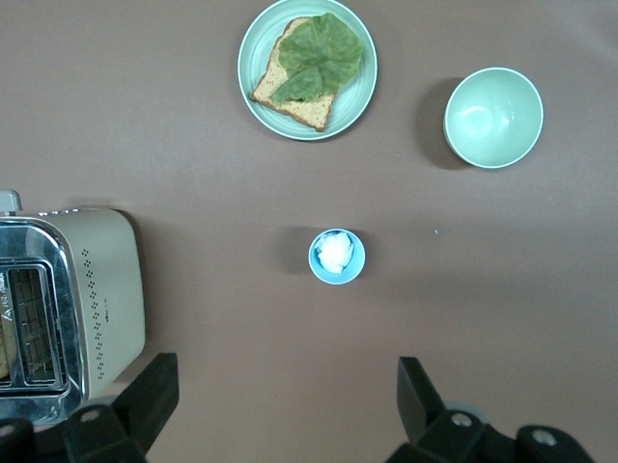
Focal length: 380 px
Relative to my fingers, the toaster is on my left.
